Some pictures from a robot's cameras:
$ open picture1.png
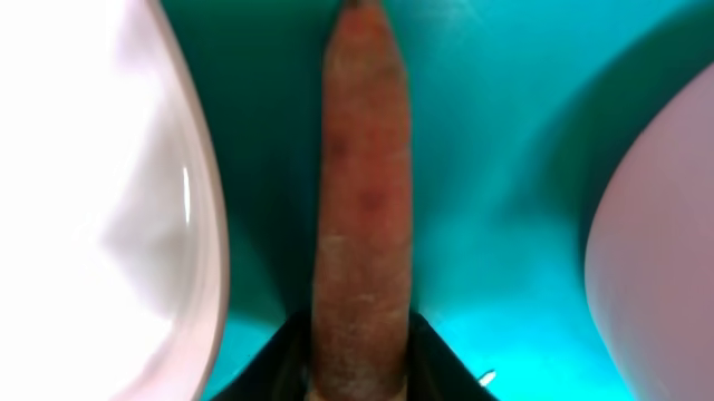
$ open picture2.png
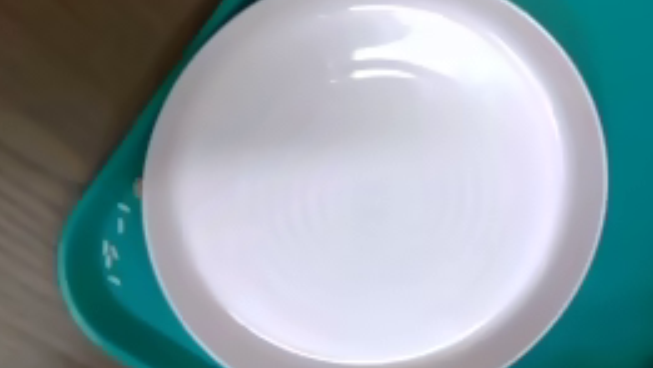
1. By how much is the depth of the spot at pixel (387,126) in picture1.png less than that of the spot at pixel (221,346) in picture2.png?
278 mm
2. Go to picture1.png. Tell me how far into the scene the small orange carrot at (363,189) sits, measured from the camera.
68 mm
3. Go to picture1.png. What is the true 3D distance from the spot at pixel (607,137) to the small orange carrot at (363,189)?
55 mm
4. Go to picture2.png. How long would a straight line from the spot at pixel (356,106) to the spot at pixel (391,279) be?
77 mm
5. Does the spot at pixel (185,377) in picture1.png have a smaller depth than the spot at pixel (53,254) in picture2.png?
Yes
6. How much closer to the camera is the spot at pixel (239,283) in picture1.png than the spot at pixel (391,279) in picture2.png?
262 mm
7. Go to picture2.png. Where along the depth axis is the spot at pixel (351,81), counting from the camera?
326 mm
